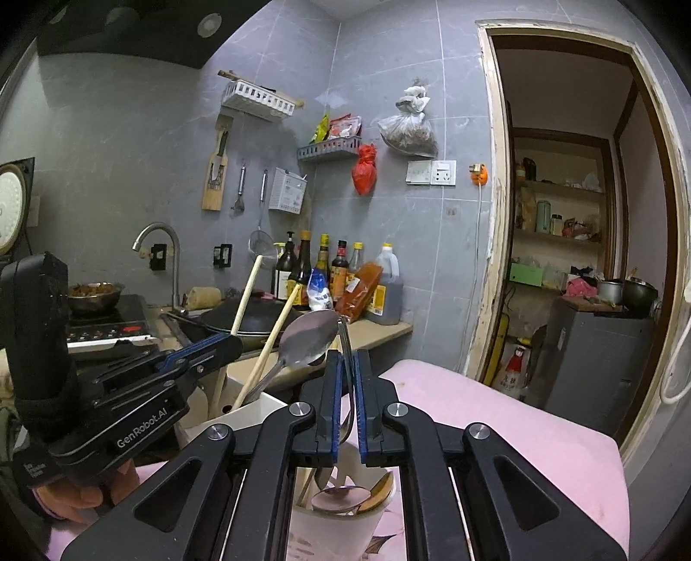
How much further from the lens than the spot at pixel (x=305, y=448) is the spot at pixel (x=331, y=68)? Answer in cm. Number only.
93.4
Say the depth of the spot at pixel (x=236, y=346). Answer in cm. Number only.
17.1
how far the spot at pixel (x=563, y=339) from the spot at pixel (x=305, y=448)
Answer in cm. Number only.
124.2
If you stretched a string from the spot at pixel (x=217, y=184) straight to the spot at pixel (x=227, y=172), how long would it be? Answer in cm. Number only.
5.9
